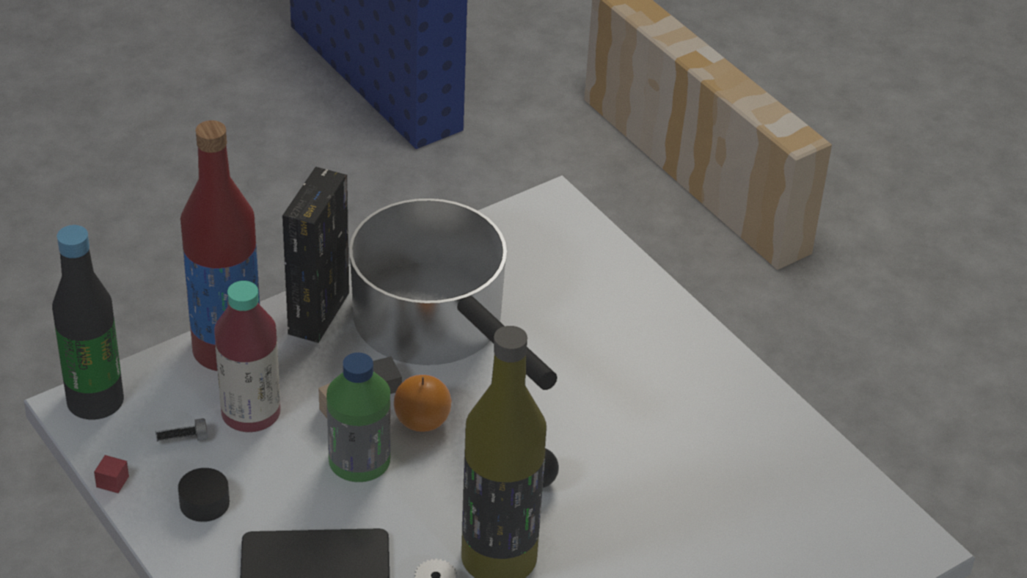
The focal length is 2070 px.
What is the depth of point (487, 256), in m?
2.315
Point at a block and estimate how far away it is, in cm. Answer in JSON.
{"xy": [111, 474], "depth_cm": 208.3}
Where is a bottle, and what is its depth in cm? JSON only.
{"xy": [215, 240], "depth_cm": 210.3}
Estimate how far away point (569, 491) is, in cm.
212.3
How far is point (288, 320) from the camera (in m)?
2.259
